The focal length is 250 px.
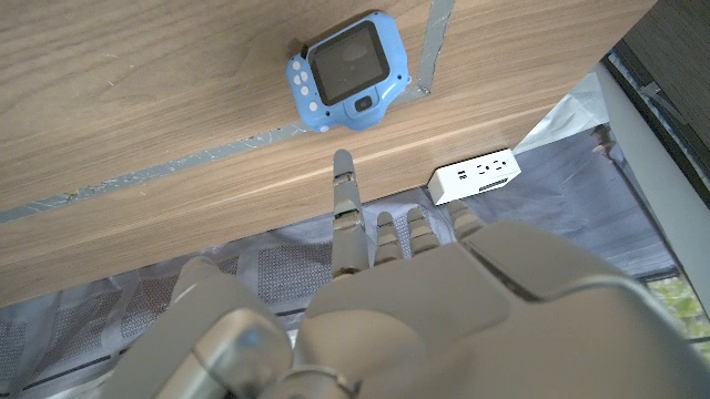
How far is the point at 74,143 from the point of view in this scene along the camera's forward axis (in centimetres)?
20.3

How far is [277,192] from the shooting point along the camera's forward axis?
373 mm

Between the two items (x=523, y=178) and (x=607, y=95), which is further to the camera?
(x=607, y=95)

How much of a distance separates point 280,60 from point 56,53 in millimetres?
128

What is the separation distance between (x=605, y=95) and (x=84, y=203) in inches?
81.50

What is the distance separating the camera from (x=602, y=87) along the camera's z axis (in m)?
1.356

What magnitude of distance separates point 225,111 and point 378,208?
35.2 cm

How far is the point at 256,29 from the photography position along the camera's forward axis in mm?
161

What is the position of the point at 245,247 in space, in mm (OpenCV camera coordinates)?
(-210, 78, 500)

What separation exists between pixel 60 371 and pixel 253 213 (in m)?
0.447

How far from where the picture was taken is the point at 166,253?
1.569 ft

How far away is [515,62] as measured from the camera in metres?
0.252

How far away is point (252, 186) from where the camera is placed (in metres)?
0.339

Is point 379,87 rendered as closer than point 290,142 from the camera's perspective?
Yes

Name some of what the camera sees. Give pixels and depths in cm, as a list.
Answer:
- counter (134,111): 19.1 cm
- white power strip (477,178): 43.4 cm

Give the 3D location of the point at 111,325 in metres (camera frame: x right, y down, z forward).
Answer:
(-0.433, 0.200, 0.449)

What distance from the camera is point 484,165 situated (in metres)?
0.435

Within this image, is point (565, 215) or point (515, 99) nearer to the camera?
point (515, 99)
